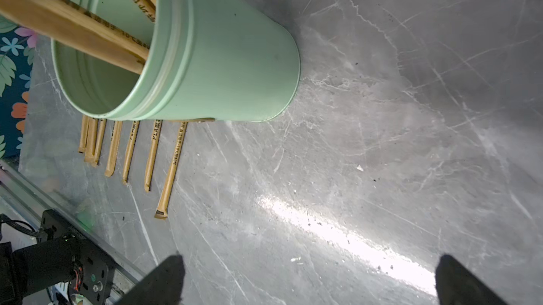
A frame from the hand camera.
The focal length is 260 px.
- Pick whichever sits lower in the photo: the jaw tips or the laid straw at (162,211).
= the jaw tips
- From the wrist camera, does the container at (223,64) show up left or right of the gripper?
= left
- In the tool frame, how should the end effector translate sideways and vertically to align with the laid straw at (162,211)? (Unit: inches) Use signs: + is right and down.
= (-7.4, 6.3)
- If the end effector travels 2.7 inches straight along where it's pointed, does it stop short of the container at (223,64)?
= yes
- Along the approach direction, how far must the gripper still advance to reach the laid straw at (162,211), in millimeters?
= 191
